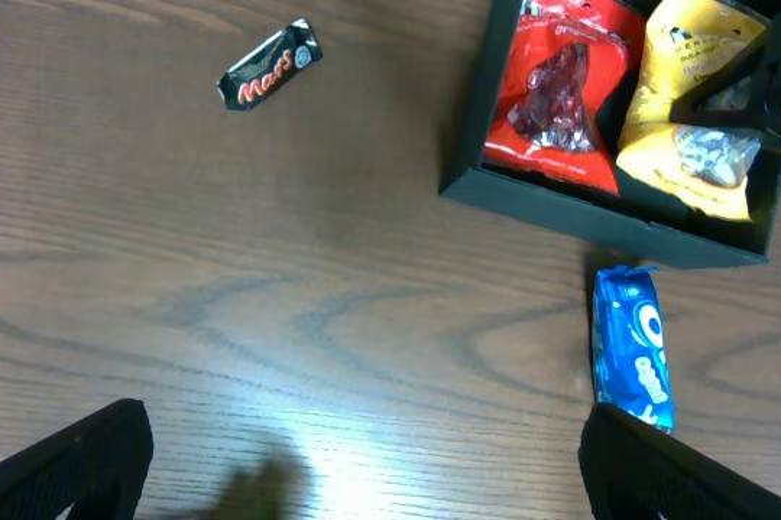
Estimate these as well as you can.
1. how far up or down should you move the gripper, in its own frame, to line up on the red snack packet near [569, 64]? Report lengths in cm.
Go 5.2 centimeters up.
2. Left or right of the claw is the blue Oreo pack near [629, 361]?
right
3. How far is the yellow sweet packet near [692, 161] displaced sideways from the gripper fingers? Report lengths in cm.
Approximately 21.0 centimeters right.
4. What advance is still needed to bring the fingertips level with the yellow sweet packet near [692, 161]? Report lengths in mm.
The yellow sweet packet near [692, 161]: 224 millimeters.
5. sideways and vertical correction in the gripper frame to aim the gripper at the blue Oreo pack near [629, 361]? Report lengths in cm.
It's 18.6 centimeters right and 13.3 centimeters down in the gripper's frame.
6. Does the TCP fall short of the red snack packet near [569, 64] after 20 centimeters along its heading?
yes
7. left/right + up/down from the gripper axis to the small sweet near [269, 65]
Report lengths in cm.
In the end effector's frame, pointing the fingers straight at the small sweet near [269, 65] calls for a shift of 6.6 centimeters left and 5.0 centimeters up.
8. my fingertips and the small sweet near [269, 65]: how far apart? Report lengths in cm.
approx 30.2 centimeters
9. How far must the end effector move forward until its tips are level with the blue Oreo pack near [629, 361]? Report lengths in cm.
18.9 centimeters from the fingertips.
